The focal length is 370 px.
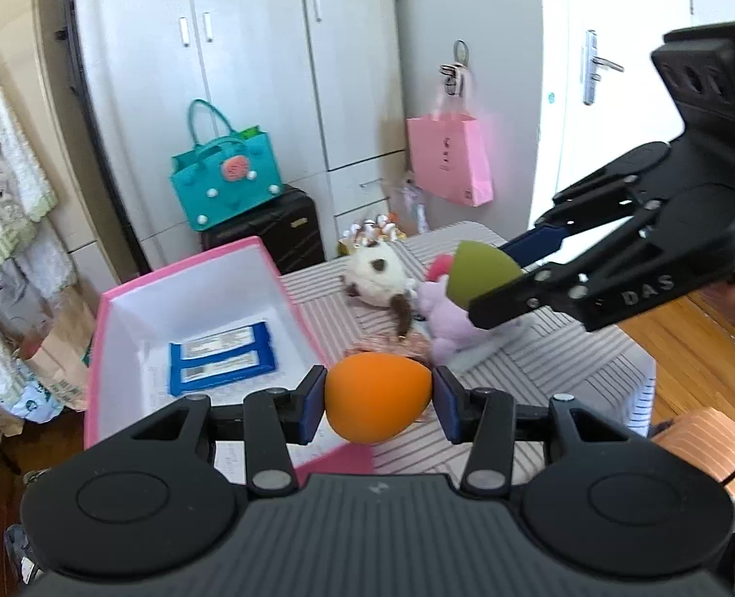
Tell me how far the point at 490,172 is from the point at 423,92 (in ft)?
1.299

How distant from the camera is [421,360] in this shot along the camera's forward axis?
337mm

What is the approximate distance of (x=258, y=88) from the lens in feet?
3.028

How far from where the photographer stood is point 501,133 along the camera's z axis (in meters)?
0.854

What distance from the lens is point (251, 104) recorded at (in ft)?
3.080

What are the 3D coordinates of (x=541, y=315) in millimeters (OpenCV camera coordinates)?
(208, 21, 403)

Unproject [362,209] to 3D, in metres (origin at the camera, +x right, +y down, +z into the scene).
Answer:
(-0.019, -0.340, 1.363)

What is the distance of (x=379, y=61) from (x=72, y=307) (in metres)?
1.290

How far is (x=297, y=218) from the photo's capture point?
100.1 cm

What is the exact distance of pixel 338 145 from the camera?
116.8 centimetres

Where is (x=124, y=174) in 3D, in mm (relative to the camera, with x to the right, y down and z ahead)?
(-706, -353, 840)

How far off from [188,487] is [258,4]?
116.8 cm

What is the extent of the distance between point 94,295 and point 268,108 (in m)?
0.889

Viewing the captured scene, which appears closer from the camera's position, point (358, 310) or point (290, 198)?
point (358, 310)

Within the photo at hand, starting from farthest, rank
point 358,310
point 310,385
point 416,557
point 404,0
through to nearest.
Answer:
point 404,0 → point 358,310 → point 310,385 → point 416,557

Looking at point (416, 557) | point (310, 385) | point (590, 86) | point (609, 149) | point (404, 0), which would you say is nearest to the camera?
point (416, 557)

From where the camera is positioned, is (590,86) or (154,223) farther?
(154,223)

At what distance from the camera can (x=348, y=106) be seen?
1.106m

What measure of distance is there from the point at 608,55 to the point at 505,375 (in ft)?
3.077

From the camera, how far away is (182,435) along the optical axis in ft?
0.229

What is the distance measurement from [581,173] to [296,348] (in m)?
0.921

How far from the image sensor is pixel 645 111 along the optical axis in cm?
81.1
